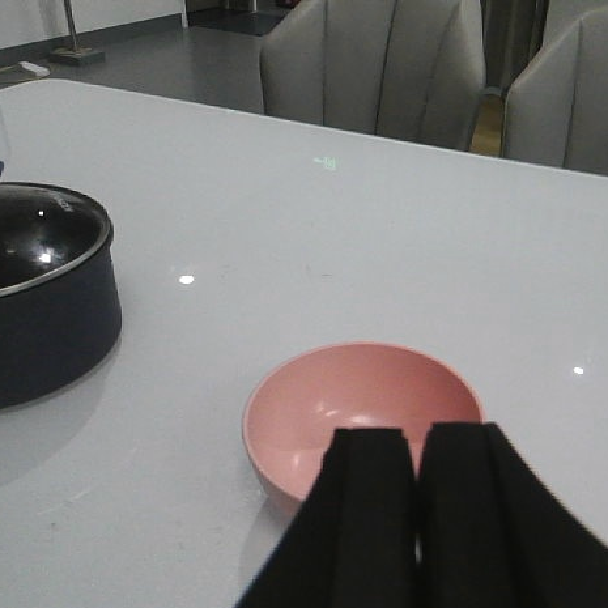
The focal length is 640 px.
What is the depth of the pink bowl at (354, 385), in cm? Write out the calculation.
Real size ≈ 13.3 cm
Opposite edges: (247, 447), (459, 377)
Size in pixels = √((459 - 247)² + (447 - 377)²) = 223 px
Depth = focal length · real size / size in pixels = 640 · 13.3 / 223 = 38.2 cm
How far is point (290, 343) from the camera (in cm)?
50.8
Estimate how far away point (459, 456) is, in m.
0.10
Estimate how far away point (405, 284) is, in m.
0.60
